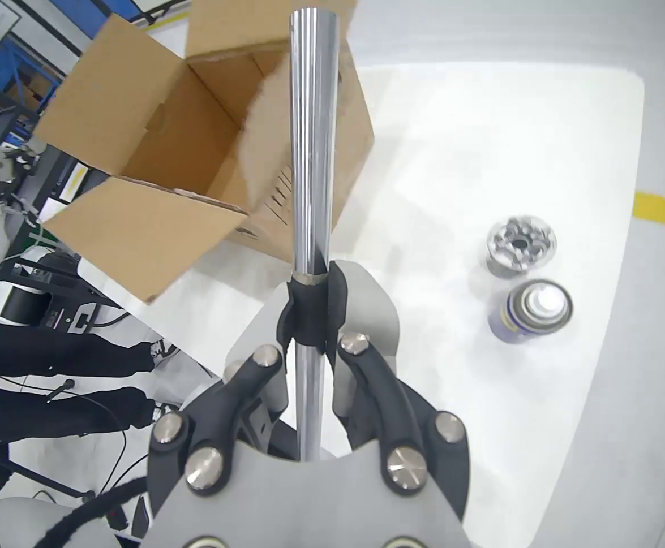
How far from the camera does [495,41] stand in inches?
46.72

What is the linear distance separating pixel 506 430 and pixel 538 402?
43mm

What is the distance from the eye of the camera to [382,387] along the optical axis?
7.5cm

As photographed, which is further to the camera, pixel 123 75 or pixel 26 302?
pixel 26 302

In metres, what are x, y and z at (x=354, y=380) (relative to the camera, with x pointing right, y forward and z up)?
(0.006, 0.084, -0.034)

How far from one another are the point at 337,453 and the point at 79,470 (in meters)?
1.767

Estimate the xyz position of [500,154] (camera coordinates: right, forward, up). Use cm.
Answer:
(22.8, 36.2, 16.0)

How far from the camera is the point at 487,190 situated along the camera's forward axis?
14.02 inches

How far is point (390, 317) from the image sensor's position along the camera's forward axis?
3.89 inches

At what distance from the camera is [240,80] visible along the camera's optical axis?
41.2 cm

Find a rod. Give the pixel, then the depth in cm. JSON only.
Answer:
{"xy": [312, 140], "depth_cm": 9.8}

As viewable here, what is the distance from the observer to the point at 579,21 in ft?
3.520

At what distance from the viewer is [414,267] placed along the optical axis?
14.23 inches

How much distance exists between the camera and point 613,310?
0.274 meters

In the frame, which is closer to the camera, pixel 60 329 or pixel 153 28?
pixel 60 329

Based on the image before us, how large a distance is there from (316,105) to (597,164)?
0.405 m

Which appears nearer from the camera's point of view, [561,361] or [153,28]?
[561,361]

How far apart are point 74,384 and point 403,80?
2143 millimetres
